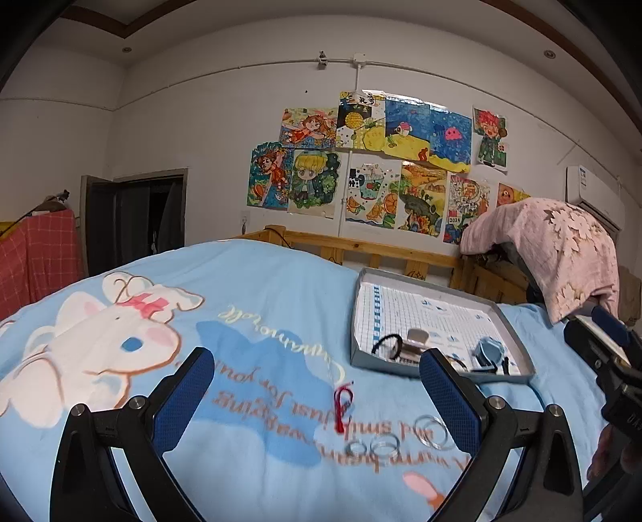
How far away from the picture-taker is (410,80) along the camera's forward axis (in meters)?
0.944

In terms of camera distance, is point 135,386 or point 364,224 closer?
point 135,386

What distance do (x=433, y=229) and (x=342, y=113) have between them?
2.516ft

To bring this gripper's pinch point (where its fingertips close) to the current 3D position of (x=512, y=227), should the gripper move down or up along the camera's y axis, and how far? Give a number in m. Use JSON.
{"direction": "up", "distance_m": 0.207}

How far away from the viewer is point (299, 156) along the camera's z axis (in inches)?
46.40

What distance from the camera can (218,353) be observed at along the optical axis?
245 millimetres

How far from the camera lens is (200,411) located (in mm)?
174

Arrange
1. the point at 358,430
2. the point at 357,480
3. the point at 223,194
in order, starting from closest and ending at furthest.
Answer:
the point at 357,480
the point at 358,430
the point at 223,194

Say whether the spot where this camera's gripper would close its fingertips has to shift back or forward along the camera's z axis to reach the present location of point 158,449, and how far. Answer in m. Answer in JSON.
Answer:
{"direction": "back", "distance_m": 0.079}

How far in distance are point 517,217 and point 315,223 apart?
3.095ft

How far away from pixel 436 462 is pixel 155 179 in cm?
200.6

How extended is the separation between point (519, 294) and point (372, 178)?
864 mm

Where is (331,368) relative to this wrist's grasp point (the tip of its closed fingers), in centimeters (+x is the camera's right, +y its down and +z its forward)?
(1.8, 7.6, 16.9)

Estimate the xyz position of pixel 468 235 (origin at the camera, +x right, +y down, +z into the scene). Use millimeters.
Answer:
(715, -215, 1009)

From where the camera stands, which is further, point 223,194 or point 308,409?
point 223,194

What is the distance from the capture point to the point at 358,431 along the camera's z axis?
21.9 cm

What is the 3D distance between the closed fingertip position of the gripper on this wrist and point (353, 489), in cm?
13.6

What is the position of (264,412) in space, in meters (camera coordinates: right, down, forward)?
(-0.048, 0.119, 0.198)

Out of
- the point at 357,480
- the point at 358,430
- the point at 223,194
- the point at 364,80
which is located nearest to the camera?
the point at 357,480

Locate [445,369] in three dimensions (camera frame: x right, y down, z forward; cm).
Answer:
(5.1, 3.5, 8.4)

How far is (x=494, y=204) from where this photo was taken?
104.9cm

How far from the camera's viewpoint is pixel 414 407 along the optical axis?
25.1 cm

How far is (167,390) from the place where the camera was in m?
0.068

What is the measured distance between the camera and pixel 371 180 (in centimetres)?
115.0

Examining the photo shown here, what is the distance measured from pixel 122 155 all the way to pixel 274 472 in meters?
2.325

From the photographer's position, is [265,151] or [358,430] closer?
[358,430]

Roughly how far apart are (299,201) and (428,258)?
726 millimetres
